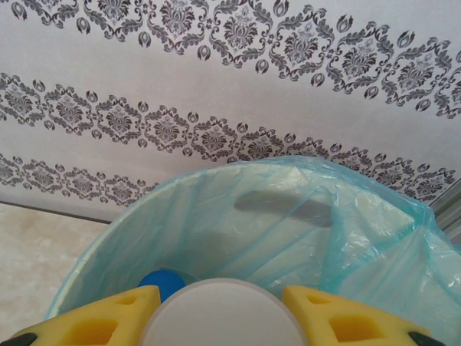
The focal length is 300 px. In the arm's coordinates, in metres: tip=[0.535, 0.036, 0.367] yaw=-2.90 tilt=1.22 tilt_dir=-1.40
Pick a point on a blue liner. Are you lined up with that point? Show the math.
Blue liner: pixel (369, 230)
Going straight down, the gripper lands at: (218, 301)
Error right in the picture ≈ 0.136 m
Error up in the picture ≈ 0.097 m
Picture right, in the arm's axes = (cos(yaw), sin(yaw)) = (cos(-2.90), sin(-2.90)) = (-0.971, -0.239)
Picture up, in the arm's axes = (-sin(yaw), cos(yaw)) = (0.239, -0.971)
Move = error right × picture right + error up × picture up = 0.136 × (-0.971, -0.239) + 0.097 × (0.239, -0.971) = (-0.109, -0.127) m
Goal = tip + move = (0.535, 0.036) + (-0.109, -0.127) = (0.426, -0.091) m
Distance to move = √((-0.109)² + (-0.127)²) = 0.167 m
Lined up (within 0.02 m)? 0.167 ≥ 0.02, so no
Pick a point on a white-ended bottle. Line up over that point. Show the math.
White-ended bottle: pixel (223, 331)
Going straight down, the gripper lands at: (218, 301)
Error right in the picture ≈ -0.003 m
Error up in the picture ≈ -0.016 m
Picture right, in the arm's axes = (cos(yaw), sin(yaw)) = (cos(-2.90), sin(-2.90)) = (-0.971, -0.239)
Picture up, in the arm's axes = (-sin(yaw), cos(yaw)) = (0.239, -0.971)
Move = error right × picture right + error up × picture up = -0.003 × (-0.971, -0.239) + (-0.016) × (0.239, -0.971) = (-0.001, 0.016) m
Goal = tip + move = (0.535, 0.036) + (-0.001, 0.016) = (0.534, 0.052) m
Distance to move = √((-0.001)² + 0.016²) = 0.016 m
Lined up already (within 0.02 m)? 0.016 < 0.02, so yes
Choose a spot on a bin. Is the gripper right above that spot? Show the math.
Bin: pixel (277, 222)
Going straight down, the gripper lands at: (218, 301)
Error right in the picture ≈ 0.076 m
Error up in the picture ≈ 0.121 m
Picture right, in the arm's axes = (cos(yaw), sin(yaw)) = (cos(-2.90), sin(-2.90)) = (-0.971, -0.239)
Picture up, in the arm's axes = (-sin(yaw), cos(yaw)) = (0.239, -0.971)
Move = error right × picture right + error up × picture up = 0.076 × (-0.971, -0.239) + 0.121 × (0.239, -0.971) = (-0.045, -0.136) m
Goal = tip + move = (0.535, 0.036) + (-0.045, -0.136) = (0.490, -0.100) m
Distance to move = √((-0.045)² + (-0.136)²) = 0.143 m
Lined up (within 0.02 m)? 0.143 ≥ 0.02, so no
